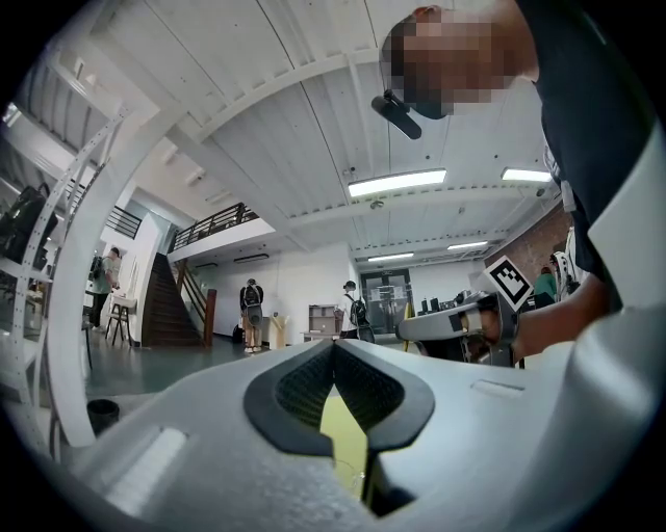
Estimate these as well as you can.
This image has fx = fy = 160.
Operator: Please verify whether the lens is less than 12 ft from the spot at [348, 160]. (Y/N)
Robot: Y.
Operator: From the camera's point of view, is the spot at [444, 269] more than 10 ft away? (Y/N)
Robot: Y.
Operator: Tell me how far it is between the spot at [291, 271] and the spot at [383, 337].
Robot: 13.3 ft.
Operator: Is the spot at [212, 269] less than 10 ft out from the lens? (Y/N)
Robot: N.
